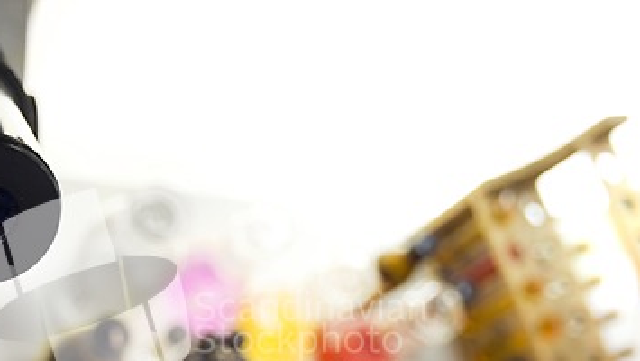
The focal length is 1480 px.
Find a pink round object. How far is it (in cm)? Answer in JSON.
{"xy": [208, 298], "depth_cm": 84.2}
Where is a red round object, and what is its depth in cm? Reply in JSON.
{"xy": [352, 356], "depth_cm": 88.2}
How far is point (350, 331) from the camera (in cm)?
89.2
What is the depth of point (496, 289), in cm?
87.6
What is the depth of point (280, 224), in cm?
89.6
